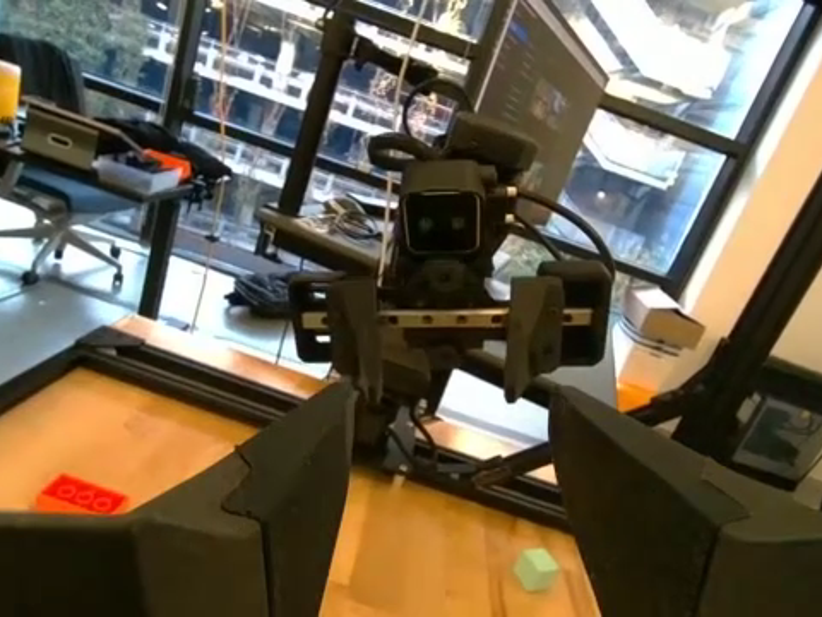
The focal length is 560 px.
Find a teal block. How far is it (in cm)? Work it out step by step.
Pixel: (536, 568)
Opposite edges: (522, 583), (551, 554)
Span in the image = √((551 - 522)² + (583 - 554)²) = 41 px
True span ≈ 4.5 cm
Depth = focal length · true span / span in the image = 560 · 4.5 / 41 = 61.5 cm
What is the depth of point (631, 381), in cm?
346.8
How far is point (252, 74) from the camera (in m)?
3.279
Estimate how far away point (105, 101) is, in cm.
332.5
